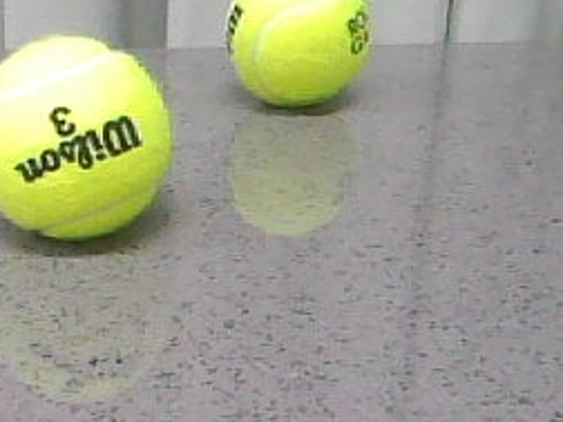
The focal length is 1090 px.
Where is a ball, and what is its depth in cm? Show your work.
Pixel: (72, 119)
Edge pixels: (40, 231), (103, 42)
Size in the image = sqrt((103 - 40)**2 + (231 - 42)**2) = 199 px
Actual size ~ 6.8 cm
Depth = focal length * actual size / size in the image = 1090 * 6.8 / 199 = 37.2 cm
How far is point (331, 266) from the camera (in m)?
0.370
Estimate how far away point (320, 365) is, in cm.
30.9
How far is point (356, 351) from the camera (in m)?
0.315
